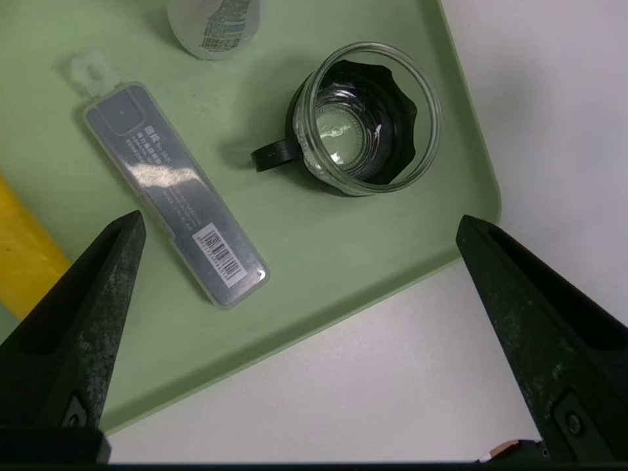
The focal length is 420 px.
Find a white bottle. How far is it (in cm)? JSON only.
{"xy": [213, 23], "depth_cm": 19.5}
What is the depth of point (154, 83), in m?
0.228
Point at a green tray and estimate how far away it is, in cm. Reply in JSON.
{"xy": [347, 247], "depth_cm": 26.1}
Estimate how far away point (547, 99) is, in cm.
31.1
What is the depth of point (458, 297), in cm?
28.8
